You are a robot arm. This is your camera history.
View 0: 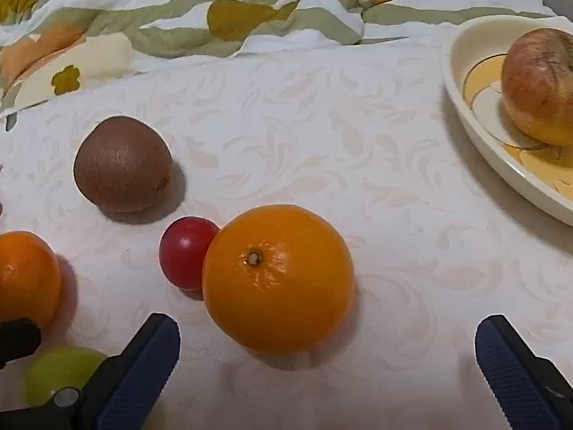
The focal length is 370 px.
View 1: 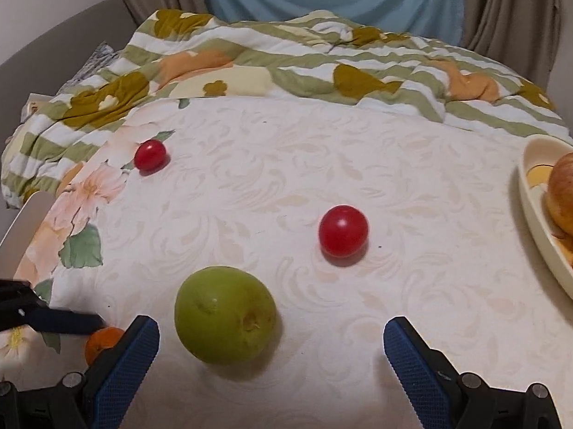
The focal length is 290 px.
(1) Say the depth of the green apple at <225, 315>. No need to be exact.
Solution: 12 centimeters.
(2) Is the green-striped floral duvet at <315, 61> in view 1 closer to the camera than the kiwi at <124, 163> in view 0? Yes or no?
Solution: No.
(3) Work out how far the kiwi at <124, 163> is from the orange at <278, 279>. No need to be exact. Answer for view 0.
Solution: 11 centimeters.
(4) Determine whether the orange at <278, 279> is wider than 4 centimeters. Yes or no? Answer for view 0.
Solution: Yes.
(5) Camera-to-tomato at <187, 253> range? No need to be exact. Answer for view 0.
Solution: 15 centimeters.
